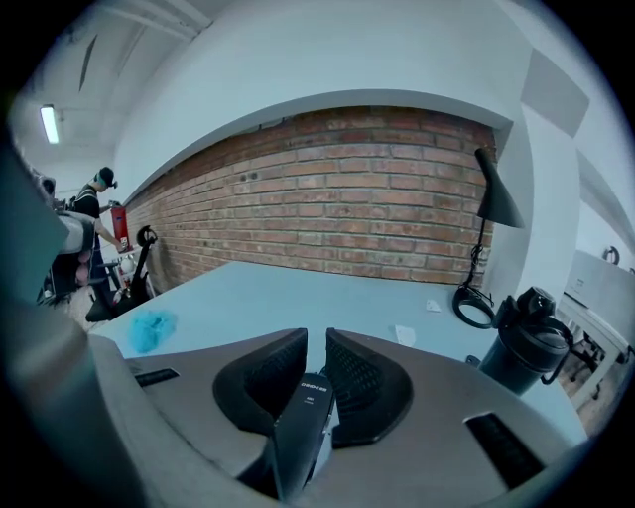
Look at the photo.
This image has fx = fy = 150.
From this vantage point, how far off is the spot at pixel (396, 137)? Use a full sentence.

Relative to the camera, the spot at pixel (396, 137) sits at a depth of 17.3 inches.

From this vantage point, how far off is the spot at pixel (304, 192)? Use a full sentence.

Relative to the camera, the spot at pixel (304, 192) sits at a depth of 23.4 inches.

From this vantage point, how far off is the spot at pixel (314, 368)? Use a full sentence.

Relative to the camera, the spot at pixel (314, 368) sits at a depth of 9.3 inches.

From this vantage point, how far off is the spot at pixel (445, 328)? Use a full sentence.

Relative to the camera, the spot at pixel (445, 328) sits at a depth of 11.5 inches.

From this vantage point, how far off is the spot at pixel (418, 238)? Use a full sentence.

Relative to the camera, the spot at pixel (418, 238) sits at a depth of 20.2 inches.

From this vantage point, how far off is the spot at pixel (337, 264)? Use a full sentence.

Relative to the camera, the spot at pixel (337, 264) sits at a depth of 24.9 inches.

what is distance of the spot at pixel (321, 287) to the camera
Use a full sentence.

The image puts the spot at pixel (321, 287) at a depth of 21.0 inches.

